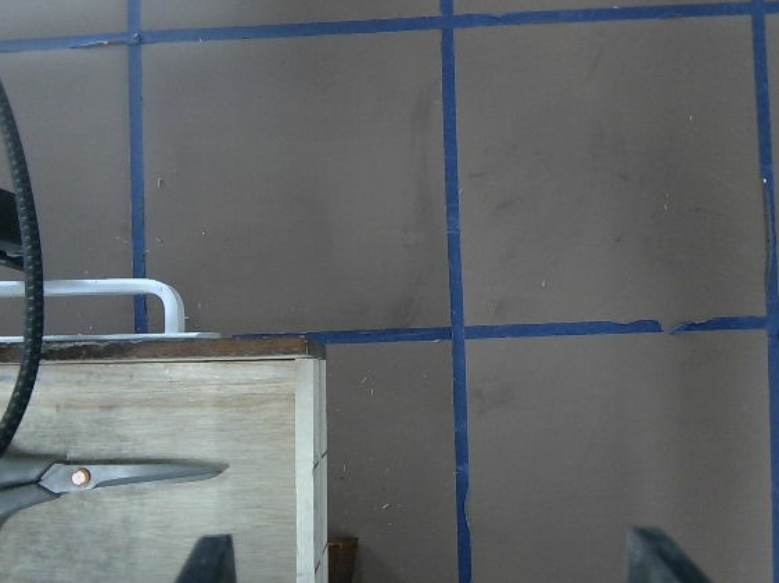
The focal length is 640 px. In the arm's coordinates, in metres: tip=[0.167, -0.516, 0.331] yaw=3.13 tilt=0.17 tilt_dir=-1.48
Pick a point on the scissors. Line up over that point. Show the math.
Scissors: at (25, 479)
Where the gripper would land: (407, 420)
Offset right in the picture: about -0.220 m
Offset up in the picture: about -0.019 m
Picture right, in the arm's axes = (cos(yaw), sin(yaw)) = (cos(3.13), sin(3.13)) = (-1.000, 0.012)
Picture up, in the arm's axes = (-sin(yaw), cos(yaw)) = (-0.012, -1.000)
Move = offset right * picture right + offset up * picture up = -0.220 * (-1.000, 0.012) + (-0.019) * (-0.012, -1.000) = (0.220, 0.016) m
Goal = tip + move = (0.167, -0.516) + (0.220, 0.016) = (0.387, -0.500) m
Distance to move = sqrt(0.220^2 + 0.016^2) = 0.221 m
Lined up to begin with (within 0.02 m)? 0.221 >= 0.02, so no
